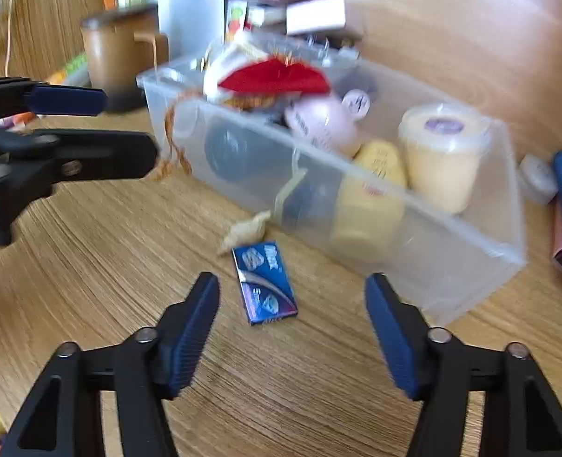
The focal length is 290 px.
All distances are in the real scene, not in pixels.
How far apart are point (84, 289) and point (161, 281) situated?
5.4 centimetres

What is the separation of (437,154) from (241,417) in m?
0.186

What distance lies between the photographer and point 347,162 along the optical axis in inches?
4.85

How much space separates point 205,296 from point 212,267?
75mm

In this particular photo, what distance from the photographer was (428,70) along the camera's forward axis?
11.02 inches

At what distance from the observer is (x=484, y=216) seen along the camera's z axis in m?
0.159

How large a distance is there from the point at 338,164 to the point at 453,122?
0.118m

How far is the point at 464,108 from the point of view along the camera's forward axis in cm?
19.2

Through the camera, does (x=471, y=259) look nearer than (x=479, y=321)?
Yes

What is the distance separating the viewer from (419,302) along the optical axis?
157 mm

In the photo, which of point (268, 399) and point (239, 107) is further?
point (239, 107)

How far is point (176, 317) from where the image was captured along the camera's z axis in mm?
83

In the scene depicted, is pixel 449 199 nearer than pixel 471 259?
No

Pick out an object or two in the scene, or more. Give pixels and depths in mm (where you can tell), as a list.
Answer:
- yellow tube (377,196): 121 mm
- brown lidded mug (121,48): 205 mm
- crumpled beige scrap (247,230): 173 mm
- small blue packet (265,282): 158 mm
- red pouch (277,78)
- clear plastic box (472,271)

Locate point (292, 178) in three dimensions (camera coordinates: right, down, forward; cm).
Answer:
(0.6, -2.6, 14.7)

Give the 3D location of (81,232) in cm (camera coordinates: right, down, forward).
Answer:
(-14.5, 0.5, 17.2)

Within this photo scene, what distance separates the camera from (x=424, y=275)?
0.137m

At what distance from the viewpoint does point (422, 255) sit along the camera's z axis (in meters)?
0.129
